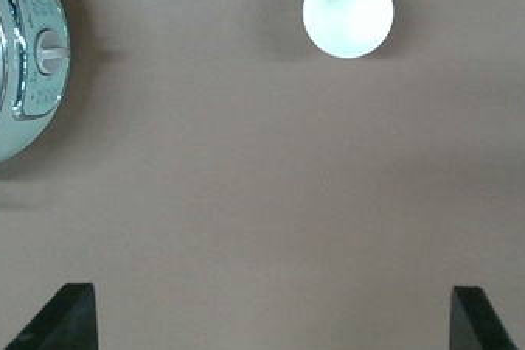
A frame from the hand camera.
Input: how far forward along the approach axis is the white cup relative to the finger tips
Output: 36.1 cm
Input: By how much, and which way, is the white cup off to the side of the gripper?
Output: right by 4.2 cm
